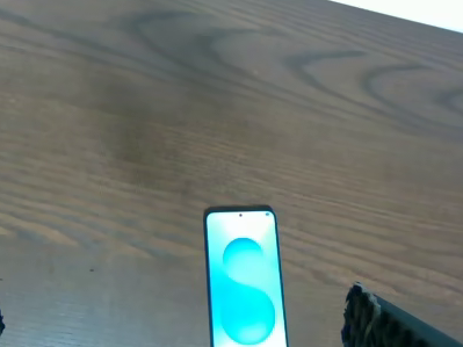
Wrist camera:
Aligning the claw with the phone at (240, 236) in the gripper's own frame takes 6.5 cm right and 14.5 cm down.
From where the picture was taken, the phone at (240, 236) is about 38.0 cm away.
